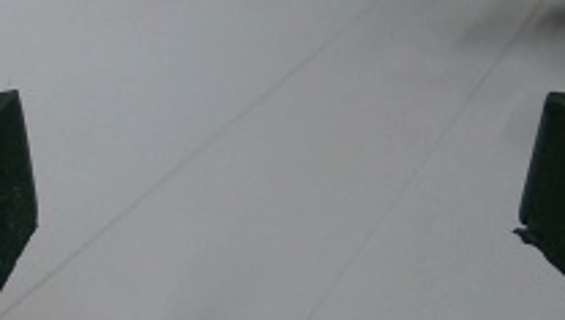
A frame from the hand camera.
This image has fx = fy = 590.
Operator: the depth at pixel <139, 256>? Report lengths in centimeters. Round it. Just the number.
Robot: 24
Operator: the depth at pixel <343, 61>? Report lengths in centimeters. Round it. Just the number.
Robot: 37
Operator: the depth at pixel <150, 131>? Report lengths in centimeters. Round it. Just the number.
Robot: 29
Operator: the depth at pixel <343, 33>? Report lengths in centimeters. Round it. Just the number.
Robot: 39
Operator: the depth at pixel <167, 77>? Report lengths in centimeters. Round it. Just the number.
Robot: 33
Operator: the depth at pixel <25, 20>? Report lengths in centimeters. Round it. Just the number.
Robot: 35
